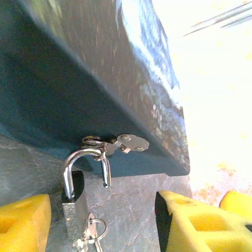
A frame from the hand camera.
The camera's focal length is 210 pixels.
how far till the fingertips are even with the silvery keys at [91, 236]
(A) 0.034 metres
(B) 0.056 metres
A
